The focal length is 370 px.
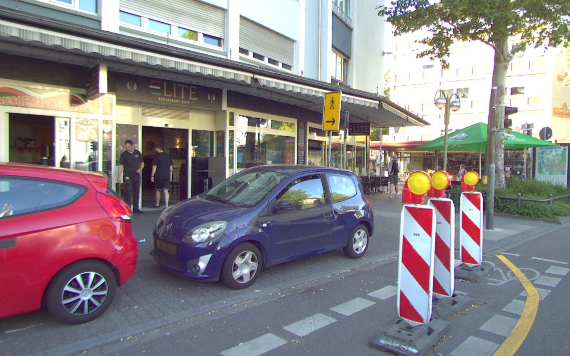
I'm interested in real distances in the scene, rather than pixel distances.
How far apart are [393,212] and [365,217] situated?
530 centimetres

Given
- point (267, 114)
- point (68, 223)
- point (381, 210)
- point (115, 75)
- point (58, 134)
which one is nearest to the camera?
point (68, 223)

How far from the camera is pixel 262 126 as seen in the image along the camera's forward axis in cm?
1280

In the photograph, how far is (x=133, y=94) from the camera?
30.4ft

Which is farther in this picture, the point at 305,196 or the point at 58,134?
the point at 58,134

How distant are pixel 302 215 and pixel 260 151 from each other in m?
15.3

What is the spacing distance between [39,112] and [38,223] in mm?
5965

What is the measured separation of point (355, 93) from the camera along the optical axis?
11731 millimetres

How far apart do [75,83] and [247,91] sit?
480 centimetres

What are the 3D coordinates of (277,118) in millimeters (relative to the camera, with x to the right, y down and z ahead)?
(-252, -2011, 12900)

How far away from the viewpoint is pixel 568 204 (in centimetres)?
1114

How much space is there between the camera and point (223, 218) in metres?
4.50

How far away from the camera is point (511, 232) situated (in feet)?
27.1

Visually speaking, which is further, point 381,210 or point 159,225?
point 381,210

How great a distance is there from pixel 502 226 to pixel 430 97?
26.8m

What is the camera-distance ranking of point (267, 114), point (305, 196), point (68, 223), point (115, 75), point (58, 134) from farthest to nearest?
point (267, 114) → point (115, 75) → point (58, 134) → point (305, 196) → point (68, 223)

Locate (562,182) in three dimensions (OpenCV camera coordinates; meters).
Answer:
(10.37, 0.17, 13.75)

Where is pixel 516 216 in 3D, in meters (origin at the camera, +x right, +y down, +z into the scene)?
(6.84, 1.08, 10.91)

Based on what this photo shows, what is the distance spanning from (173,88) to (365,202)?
6340mm

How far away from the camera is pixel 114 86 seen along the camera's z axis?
8985 millimetres

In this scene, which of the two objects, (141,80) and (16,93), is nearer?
(16,93)

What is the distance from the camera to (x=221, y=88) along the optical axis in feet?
35.7

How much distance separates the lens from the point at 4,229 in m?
3.07
